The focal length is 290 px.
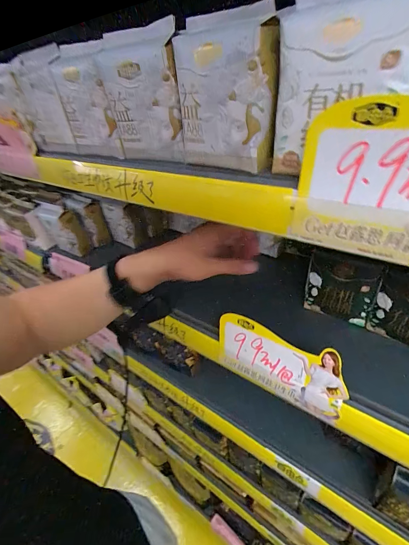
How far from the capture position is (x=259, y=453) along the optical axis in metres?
0.550

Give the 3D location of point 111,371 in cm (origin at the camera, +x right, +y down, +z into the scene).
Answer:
(-29.9, 31.6, 92.9)

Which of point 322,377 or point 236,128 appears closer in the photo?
point 236,128

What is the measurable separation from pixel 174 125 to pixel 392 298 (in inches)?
13.03

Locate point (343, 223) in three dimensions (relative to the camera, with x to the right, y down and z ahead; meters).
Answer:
(0.105, -0.037, 0.219)

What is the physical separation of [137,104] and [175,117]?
4.9 cm

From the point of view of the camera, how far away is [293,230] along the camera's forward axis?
0.793 ft

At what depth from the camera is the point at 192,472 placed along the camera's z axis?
95.5cm

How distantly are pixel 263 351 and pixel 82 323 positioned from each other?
258 mm

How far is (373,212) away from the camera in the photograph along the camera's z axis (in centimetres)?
20.5

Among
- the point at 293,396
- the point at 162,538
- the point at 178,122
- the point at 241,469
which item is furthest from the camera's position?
the point at 241,469

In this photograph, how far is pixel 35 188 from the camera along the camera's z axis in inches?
28.00

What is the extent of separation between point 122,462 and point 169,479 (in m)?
0.291

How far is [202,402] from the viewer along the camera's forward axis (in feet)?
2.017

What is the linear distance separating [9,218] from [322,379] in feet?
2.387

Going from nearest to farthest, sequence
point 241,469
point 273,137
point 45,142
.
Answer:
point 273,137
point 45,142
point 241,469

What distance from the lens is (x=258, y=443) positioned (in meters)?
0.545

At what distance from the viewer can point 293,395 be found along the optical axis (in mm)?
378

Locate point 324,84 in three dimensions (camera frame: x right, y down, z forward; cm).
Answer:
(8.0, -12.5, 19.4)

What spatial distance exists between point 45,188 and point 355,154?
0.705 m

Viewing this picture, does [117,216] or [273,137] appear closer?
[273,137]

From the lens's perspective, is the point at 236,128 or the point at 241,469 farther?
the point at 241,469

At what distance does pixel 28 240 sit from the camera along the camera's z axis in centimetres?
69.0
